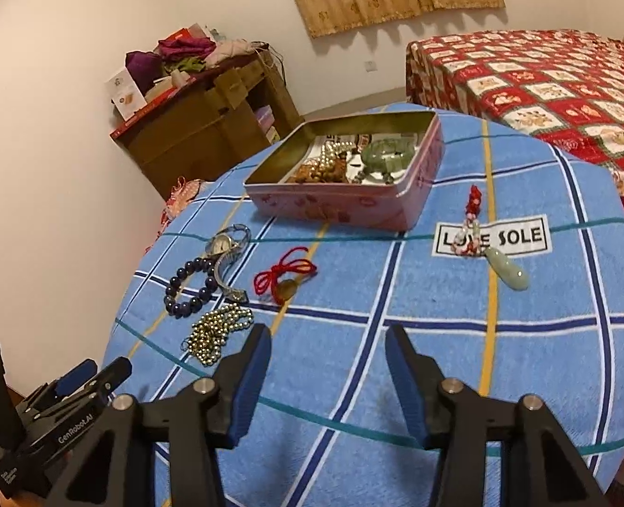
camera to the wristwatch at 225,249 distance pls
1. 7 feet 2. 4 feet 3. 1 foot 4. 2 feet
3. 1 foot
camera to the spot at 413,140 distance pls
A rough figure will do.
1 foot
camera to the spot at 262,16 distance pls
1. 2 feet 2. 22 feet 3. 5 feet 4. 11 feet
3. 5 feet
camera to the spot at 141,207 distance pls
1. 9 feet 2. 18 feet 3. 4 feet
3. 4 feet
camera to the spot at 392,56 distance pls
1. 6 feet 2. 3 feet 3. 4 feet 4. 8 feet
1. 6 feet
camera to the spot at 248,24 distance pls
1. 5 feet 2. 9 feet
1. 5 feet
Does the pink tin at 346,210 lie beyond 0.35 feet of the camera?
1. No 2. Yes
2. Yes
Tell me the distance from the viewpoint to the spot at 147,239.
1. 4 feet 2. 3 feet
1. 4 feet
